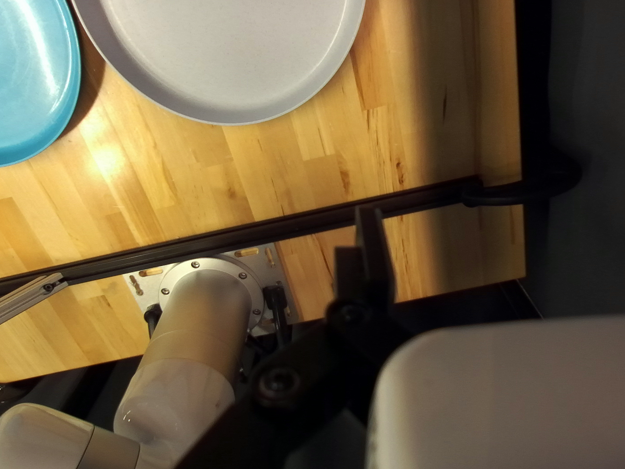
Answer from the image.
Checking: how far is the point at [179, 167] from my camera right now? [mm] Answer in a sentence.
The point at [179, 167] sits 491 mm from the camera.
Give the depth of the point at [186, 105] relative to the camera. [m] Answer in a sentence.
The distance from the camera to the point at [186, 105] is 0.446 m.
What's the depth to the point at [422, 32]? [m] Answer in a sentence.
The distance between the lens and the point at [422, 32] is 0.424 m.
